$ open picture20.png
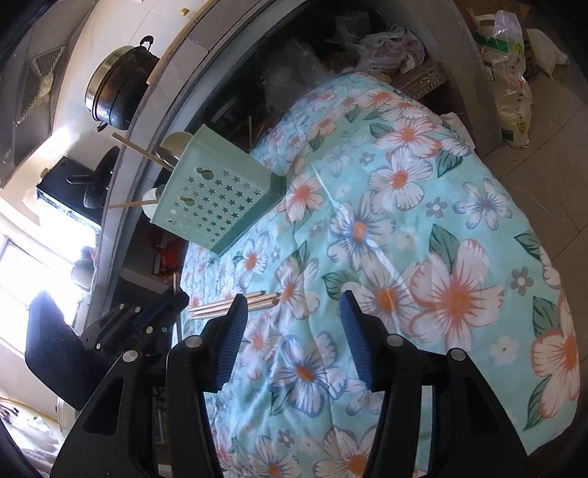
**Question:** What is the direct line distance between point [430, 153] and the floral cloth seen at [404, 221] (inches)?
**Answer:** 2.8

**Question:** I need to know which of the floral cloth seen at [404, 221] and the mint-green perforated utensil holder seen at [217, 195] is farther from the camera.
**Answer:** mint-green perforated utensil holder

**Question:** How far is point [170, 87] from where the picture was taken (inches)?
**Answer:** 11.7

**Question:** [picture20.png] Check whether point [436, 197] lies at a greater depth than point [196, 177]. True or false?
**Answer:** False.

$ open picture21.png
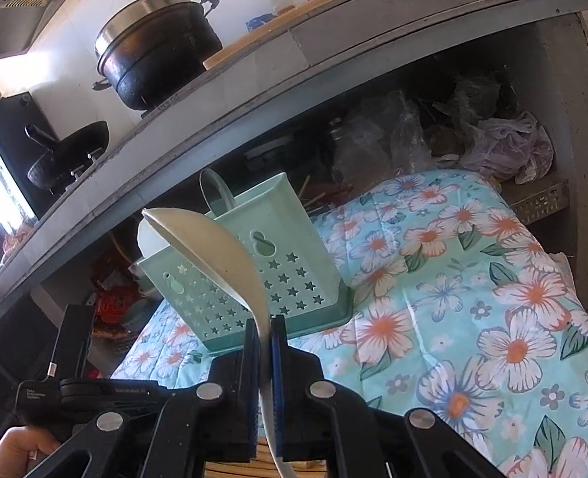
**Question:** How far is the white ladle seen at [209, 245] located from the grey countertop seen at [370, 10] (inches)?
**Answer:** 14.3

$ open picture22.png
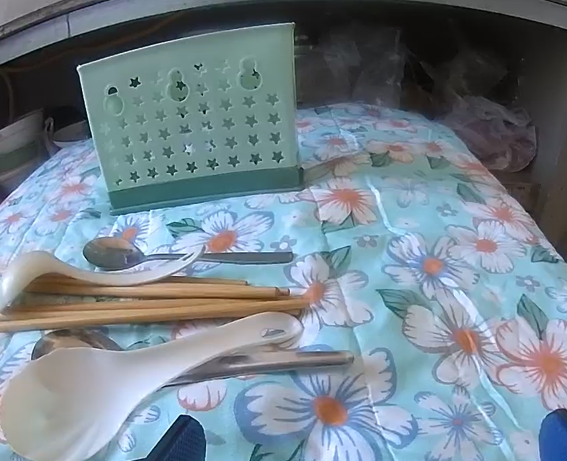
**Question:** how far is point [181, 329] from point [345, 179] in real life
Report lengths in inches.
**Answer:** 7.8

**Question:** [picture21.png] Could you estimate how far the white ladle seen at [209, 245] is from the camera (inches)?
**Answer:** 4.5

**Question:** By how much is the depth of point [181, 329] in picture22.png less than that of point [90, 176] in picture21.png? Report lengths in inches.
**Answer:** 9.8

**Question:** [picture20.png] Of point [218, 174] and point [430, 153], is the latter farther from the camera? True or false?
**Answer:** False.

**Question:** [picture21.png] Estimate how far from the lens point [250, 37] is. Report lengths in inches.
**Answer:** 14.6

